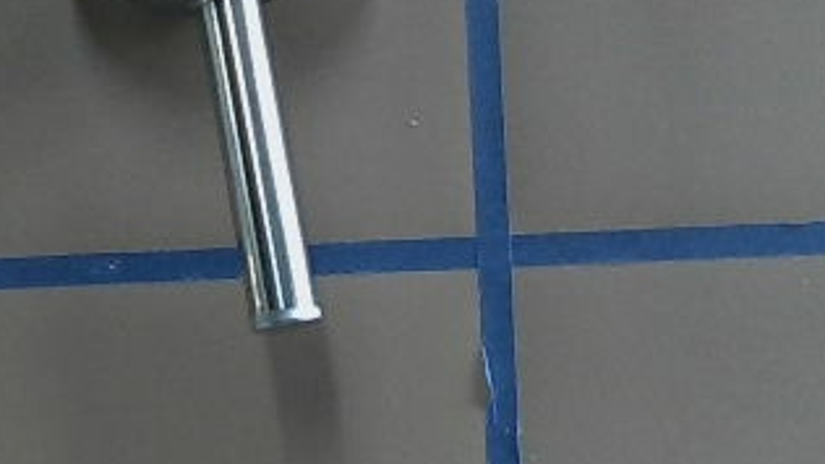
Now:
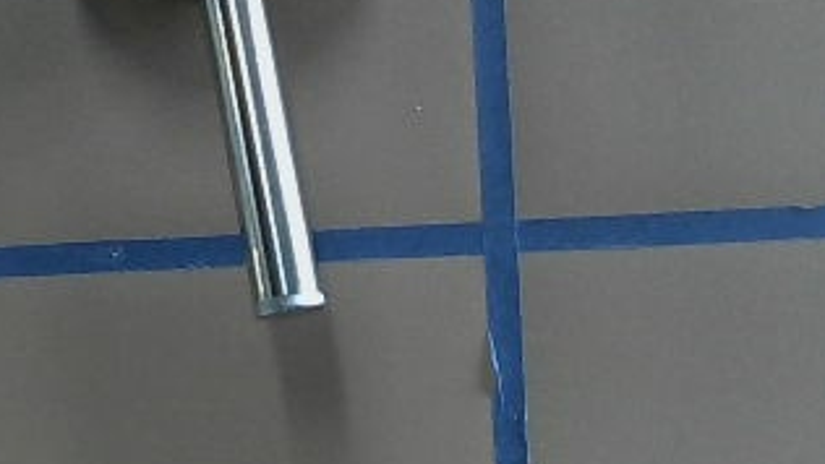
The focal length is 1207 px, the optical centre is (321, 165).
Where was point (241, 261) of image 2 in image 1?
[238, 275]
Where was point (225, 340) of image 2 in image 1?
[221, 352]
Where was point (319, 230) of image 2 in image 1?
[315, 244]
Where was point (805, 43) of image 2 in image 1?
[796, 61]
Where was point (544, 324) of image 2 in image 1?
[537, 338]
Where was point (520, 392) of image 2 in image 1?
[513, 405]
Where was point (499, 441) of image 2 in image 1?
[492, 454]
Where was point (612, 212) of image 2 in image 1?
[605, 227]
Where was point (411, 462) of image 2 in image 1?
out of view
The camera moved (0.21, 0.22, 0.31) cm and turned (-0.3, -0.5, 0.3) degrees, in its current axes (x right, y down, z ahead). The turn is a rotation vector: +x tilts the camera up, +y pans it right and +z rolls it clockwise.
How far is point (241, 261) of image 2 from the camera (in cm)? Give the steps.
In image 1: (238, 275)
Lens distortion: small
With the camera's turn undone = (238, 275) rotated by (0.3, 0.5, -0.3) degrees = (249, 269)
Parallax in x = 249 - 241 = 8 px, too small to triangulate
Estimated depth ≈ 37.0 cm
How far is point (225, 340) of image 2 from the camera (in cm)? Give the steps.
In image 1: (221, 352)
Lens distortion: small
With the camera's turn undone = (221, 352) rotated by (0.3, 0.5, -0.3) degrees = (233, 346)
Parallax in x = 233 - 225 = 8 px, too small to triangulate
Estimated depth ≈ 36.9 cm
